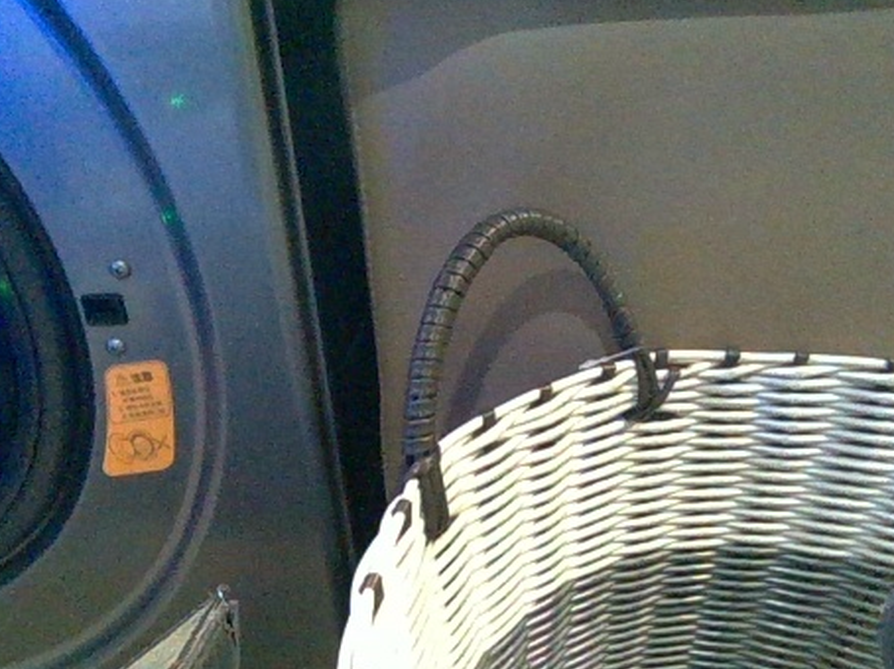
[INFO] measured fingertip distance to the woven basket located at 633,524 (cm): 32.4
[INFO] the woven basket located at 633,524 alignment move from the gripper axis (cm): right: 7.4 and down: 17.9
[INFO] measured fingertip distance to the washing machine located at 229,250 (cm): 28.3
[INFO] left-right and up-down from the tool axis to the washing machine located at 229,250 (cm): left: 11.5 and down: 3.1
